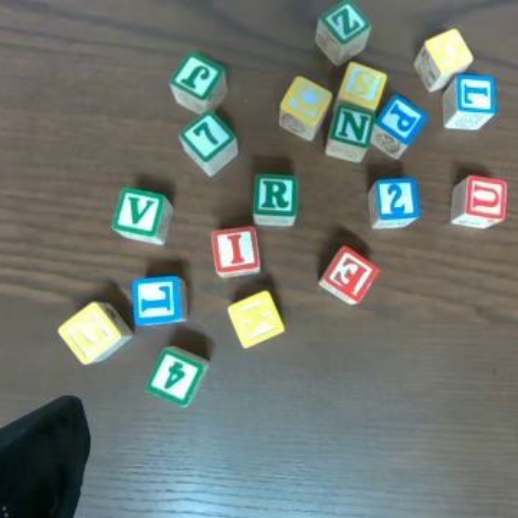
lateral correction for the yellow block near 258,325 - Left 0.033 metres
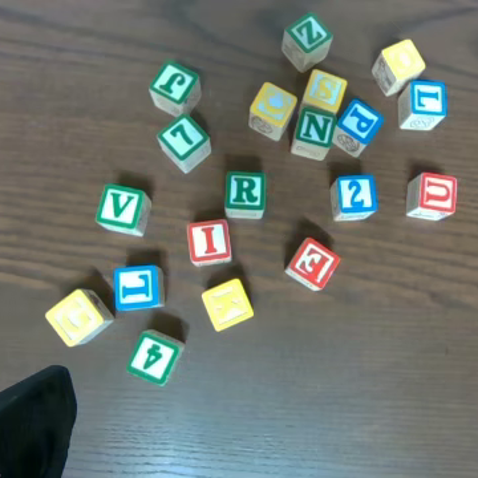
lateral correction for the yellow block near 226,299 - Left 0.037 metres
